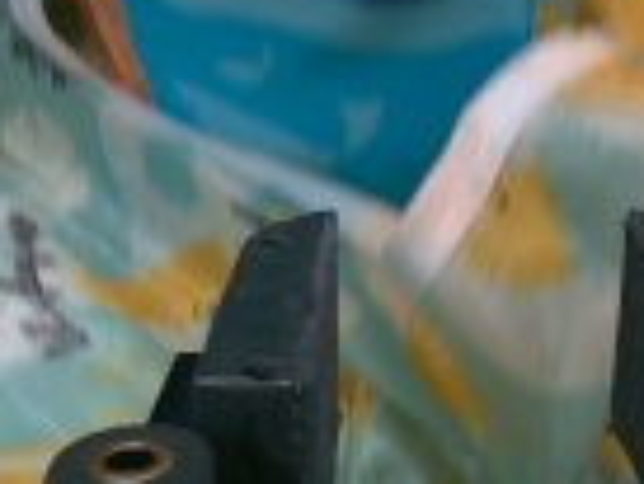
Report the point-to-point distance between the spot at pixel [129, 434] and the spot at pixel [260, 439]. (in centimeters)
0.9 cm.

From where this photo was taken, how far away is the spot at pixel [599, 143]?
a. 23.7 cm
b. 12.8 cm
b

depth of the spot at pixel [260, 439]
a. 14.2 cm
b. 7.5 cm
b

What is the true 3D distance from the spot at pixel [260, 472] to the spot at pixel [599, 143]?
a. 12.0 cm
b. 7.3 cm
c. 2.6 cm
d. 4.4 cm
b

distance from camera to the spot at pixel [129, 434]?
a. 7.3 cm
b. 11.8 cm
a

Camera-to-spot at pixel [260, 472] range?
a. 21.6 cm
b. 12.7 cm
c. 36.6 cm
d. 7.5 cm
d

